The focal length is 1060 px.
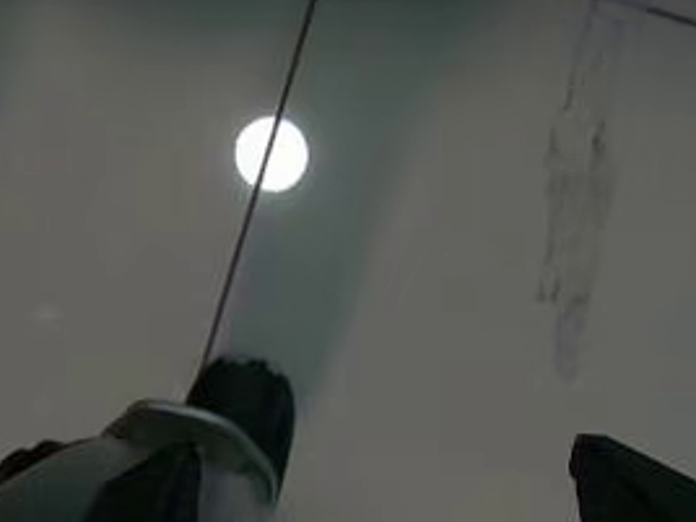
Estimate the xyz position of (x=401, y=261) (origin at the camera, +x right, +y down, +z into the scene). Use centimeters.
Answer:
(3.2, 0.1, 65.5)

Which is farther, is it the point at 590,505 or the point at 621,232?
the point at 621,232

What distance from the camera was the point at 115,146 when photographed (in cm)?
64.4

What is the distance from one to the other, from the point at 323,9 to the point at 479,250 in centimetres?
17.5

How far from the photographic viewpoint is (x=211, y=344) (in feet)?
2.13

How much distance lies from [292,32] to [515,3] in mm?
137

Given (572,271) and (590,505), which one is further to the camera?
(572,271)

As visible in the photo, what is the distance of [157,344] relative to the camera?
0.64 m

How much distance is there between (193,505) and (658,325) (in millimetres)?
591

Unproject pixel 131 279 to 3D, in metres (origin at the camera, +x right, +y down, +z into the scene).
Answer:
(-0.134, 0.012, 0.643)

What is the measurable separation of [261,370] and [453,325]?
0.12 m

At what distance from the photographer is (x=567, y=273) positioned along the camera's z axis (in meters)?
0.66

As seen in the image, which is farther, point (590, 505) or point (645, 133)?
point (645, 133)

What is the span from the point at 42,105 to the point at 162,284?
13.2cm

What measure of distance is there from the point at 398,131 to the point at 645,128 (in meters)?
0.15

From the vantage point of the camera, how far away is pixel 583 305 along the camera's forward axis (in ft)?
2.16

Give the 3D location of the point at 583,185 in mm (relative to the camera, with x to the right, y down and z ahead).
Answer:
(142, -45, 660)

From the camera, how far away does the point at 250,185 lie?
649mm

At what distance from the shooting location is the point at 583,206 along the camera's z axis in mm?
660

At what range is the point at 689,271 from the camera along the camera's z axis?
66.2 cm

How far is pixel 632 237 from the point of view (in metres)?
0.66
